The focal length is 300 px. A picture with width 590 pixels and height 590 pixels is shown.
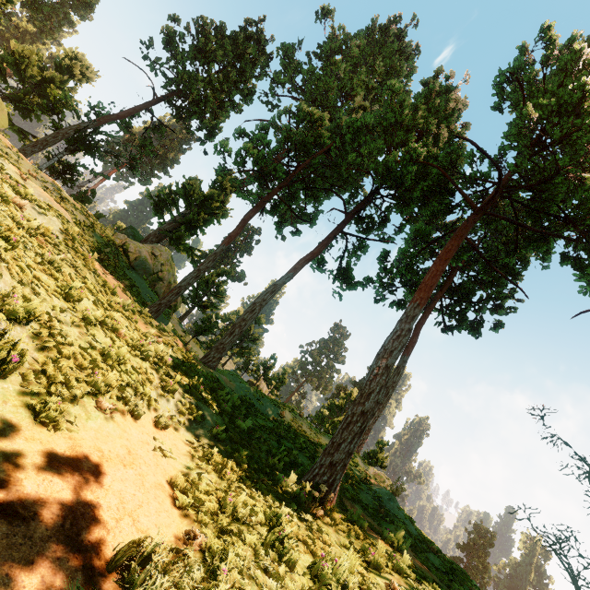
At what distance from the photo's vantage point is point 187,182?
27.9 m

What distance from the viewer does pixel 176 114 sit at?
34875 millimetres

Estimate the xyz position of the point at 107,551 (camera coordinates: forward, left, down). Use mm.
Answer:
(3285, 2089, 2859)

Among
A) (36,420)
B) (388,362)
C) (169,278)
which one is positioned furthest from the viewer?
(169,278)

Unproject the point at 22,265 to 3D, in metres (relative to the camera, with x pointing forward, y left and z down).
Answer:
(6.47, 5.97, -0.64)

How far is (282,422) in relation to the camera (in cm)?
1605

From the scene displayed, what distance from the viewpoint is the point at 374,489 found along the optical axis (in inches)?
541

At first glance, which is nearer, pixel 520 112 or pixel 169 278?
pixel 520 112

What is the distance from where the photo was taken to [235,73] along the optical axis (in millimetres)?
30219

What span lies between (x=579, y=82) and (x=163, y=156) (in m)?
66.0

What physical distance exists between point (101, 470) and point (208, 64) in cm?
3662

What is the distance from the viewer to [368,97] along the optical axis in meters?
40.2

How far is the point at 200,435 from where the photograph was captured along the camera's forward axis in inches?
325

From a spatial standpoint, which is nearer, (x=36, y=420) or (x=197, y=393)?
(x=36, y=420)

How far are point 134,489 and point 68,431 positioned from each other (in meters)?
1.36

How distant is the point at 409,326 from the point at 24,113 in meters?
46.9

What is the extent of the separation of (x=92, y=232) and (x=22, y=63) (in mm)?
25489

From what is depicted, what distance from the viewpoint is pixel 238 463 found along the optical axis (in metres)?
8.01

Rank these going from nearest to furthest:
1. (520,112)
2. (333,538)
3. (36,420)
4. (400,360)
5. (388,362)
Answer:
(36,420) → (333,538) → (388,362) → (520,112) → (400,360)

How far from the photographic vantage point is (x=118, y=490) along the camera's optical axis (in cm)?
426

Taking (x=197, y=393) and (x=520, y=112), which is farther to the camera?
(x=520, y=112)

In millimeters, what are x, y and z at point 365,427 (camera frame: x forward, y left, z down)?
(9336, -2232, 4187)

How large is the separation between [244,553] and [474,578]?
70.9m
